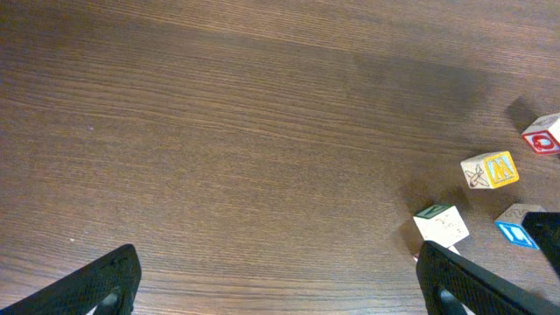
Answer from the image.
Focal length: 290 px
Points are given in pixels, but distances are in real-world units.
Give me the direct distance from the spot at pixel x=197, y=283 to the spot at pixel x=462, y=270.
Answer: ~25.4 centimetres
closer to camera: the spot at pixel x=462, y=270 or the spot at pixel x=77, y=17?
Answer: the spot at pixel x=462, y=270
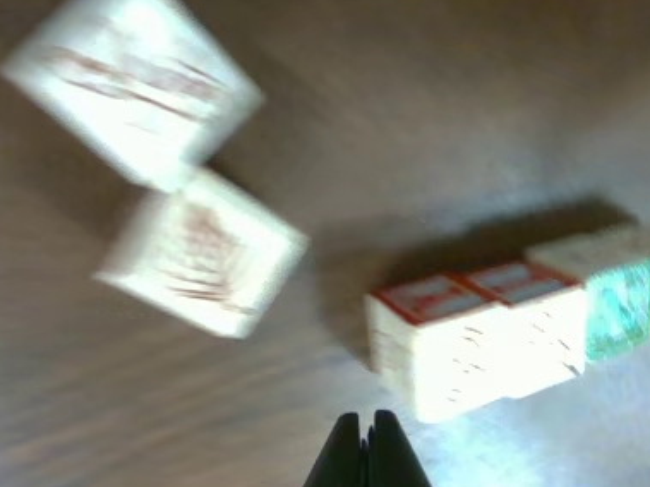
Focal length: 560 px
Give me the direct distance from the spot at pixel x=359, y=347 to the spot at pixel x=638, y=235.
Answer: ~11.7 centimetres
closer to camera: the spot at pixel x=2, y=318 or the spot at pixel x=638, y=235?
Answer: the spot at pixel x=2, y=318
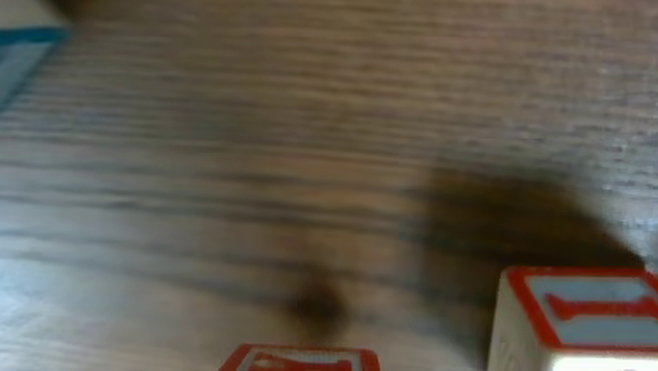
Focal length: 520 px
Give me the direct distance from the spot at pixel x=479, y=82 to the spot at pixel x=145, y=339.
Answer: ~9.7 centimetres
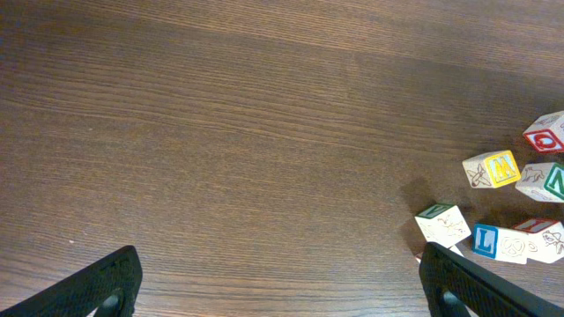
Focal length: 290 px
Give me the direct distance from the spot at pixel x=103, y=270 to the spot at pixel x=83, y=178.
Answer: ~25.0 centimetres
